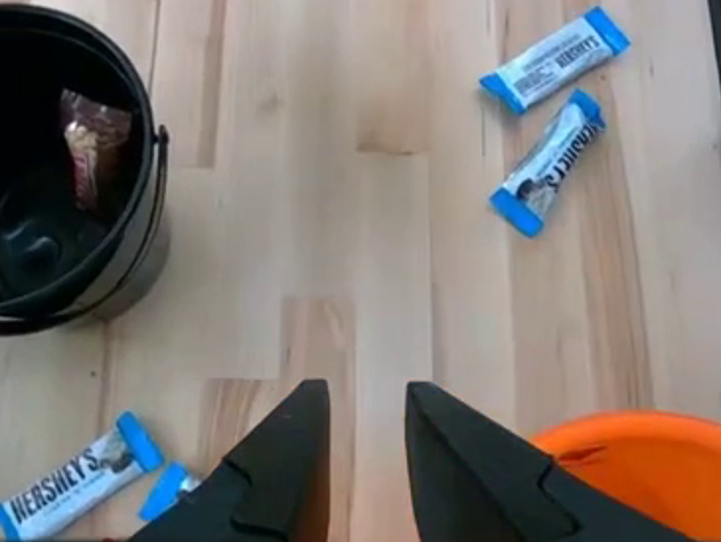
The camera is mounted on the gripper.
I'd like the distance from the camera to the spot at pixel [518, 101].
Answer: 40.6 centimeters.
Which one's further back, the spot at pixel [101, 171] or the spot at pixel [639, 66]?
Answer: The spot at pixel [639, 66].
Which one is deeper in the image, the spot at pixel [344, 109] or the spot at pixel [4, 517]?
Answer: The spot at pixel [344, 109].
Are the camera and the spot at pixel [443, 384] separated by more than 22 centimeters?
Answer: Yes.
